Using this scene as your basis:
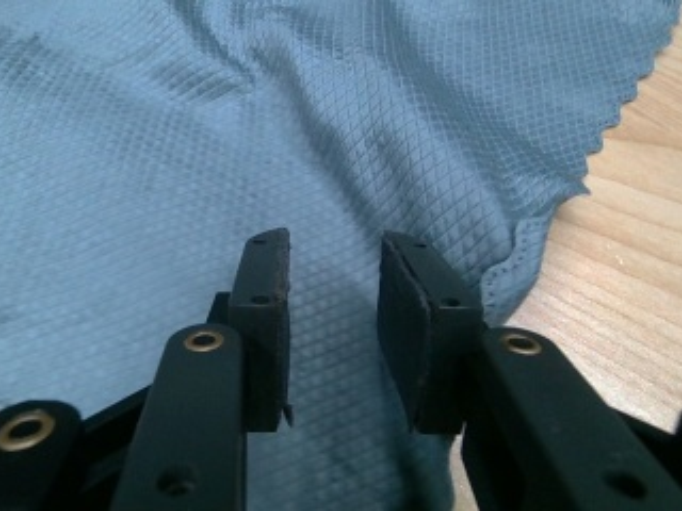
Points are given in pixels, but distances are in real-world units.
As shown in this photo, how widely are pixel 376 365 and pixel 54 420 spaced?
5.8 cm

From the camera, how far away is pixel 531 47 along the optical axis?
0.538 ft

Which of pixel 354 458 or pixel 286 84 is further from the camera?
pixel 286 84

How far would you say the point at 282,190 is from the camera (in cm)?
12.5

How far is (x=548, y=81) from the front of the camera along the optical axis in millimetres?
157

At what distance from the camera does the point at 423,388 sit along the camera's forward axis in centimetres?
7.4

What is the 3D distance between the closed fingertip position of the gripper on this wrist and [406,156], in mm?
38

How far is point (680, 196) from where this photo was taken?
0.140 metres

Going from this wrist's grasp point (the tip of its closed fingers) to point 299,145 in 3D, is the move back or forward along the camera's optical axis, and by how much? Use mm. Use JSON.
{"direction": "forward", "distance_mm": 22}

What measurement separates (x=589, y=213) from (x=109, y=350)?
0.130 m

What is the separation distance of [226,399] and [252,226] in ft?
0.192

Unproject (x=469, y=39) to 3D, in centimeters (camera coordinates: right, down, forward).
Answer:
(4.3, -7.4, 16.2)

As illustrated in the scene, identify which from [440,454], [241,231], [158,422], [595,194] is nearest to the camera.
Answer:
[158,422]

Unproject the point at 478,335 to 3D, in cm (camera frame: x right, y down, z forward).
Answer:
(2.0, 1.2, 7.2)

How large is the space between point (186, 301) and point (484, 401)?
7.1 centimetres

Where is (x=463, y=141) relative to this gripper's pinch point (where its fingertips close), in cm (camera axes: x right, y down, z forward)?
(3.2, -3.5, 0.7)

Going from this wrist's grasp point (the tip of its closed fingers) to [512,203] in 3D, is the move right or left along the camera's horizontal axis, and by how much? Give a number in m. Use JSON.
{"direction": "right", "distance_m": 0.041}

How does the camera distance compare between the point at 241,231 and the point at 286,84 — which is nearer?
the point at 241,231

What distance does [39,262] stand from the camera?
0.110 metres

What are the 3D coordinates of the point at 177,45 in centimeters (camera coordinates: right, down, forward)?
(-5.3, -6.8, 14.5)

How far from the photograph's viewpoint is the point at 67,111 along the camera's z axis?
13.0 centimetres

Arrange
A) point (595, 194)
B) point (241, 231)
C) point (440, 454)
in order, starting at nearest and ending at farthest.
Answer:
1. point (440, 454)
2. point (241, 231)
3. point (595, 194)

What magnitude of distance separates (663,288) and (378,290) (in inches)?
3.06

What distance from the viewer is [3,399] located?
9.1 cm

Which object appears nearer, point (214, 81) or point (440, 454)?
point (440, 454)

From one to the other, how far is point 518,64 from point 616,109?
3.3 centimetres

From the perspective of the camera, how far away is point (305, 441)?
8.7 centimetres
